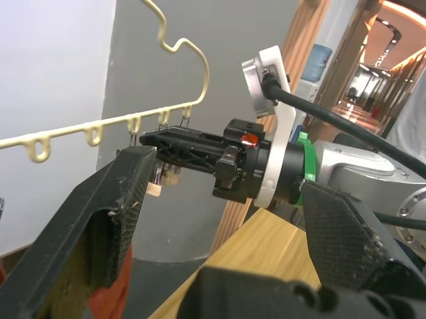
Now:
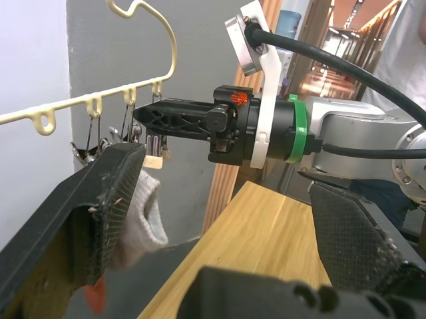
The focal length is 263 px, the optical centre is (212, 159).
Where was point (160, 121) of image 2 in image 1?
moved
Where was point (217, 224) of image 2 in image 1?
[227, 246]
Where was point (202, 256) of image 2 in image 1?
hidden
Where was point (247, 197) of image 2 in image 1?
[260, 223]
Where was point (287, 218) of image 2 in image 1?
[297, 249]
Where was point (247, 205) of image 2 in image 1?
[259, 231]
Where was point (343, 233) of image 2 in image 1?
on the gripper
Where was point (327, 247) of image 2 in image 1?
on the gripper
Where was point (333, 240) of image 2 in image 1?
on the gripper
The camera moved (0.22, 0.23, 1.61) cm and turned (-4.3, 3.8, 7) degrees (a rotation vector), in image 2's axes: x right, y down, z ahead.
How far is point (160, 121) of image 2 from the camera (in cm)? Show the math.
Match in image 1: it moved, so can't triangulate
Depth: about 18.2 cm
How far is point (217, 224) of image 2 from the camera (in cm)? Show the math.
Match in image 1: (227, 246)
Lens distortion: small
With the camera's turn undone = (227, 246) rotated by (4.3, -3.8, -7) degrees = (218, 223)
Parallax in x = 218 - 217 = 1 px, too small to triangulate
Depth: about 50.6 cm
